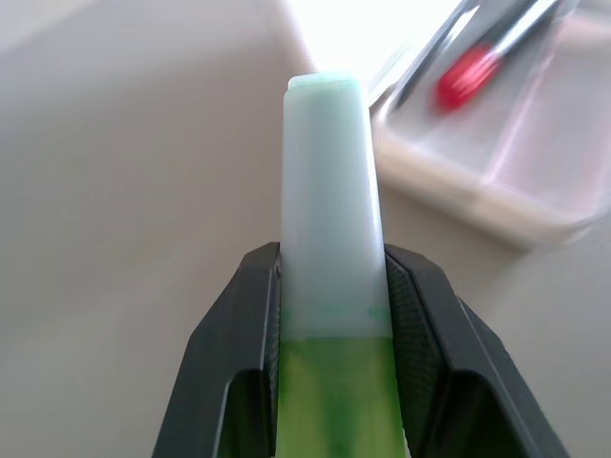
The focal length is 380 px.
**The spot at (x=320, y=433) is how far from the camera?**
roughly 7.2 centimeters

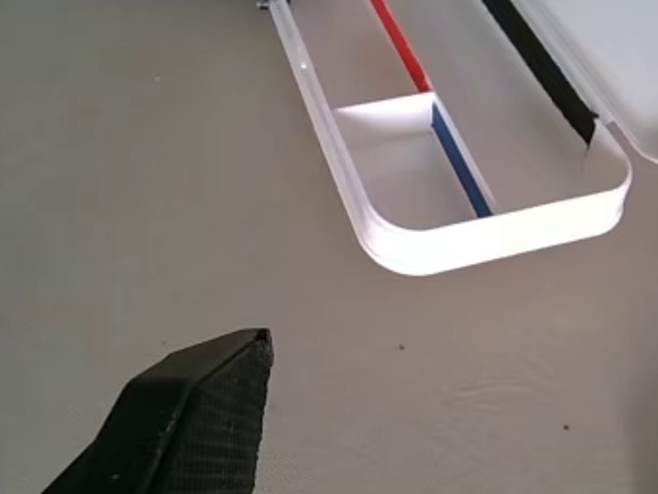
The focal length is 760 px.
**The spot at (x=379, y=51) is how far from the camera?**
roughly 30.9 centimeters

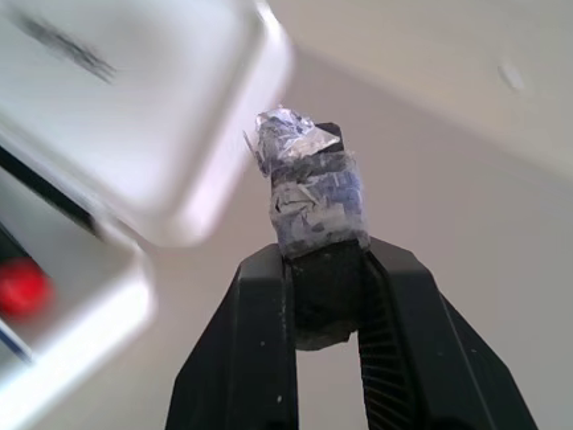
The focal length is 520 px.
**The spot at (x=352, y=246) is how far from the camera?**
roughly 8.8 centimeters

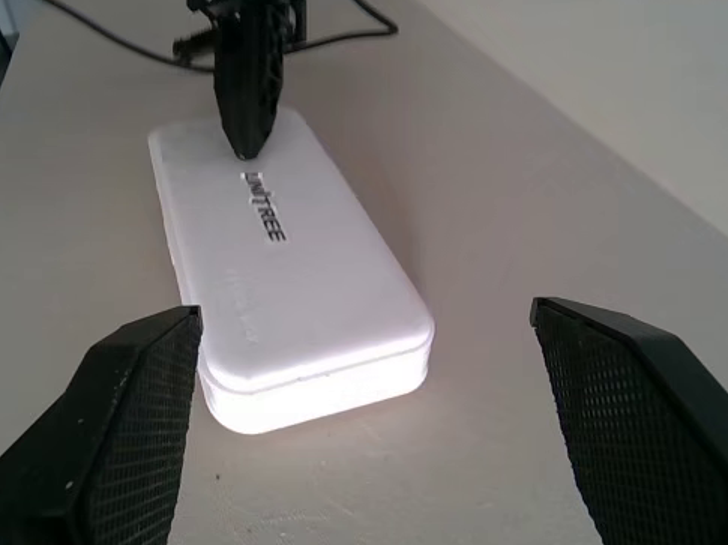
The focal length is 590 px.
**The spot at (x=425, y=325) is how far from the camera?**
roughly 21.8 centimeters

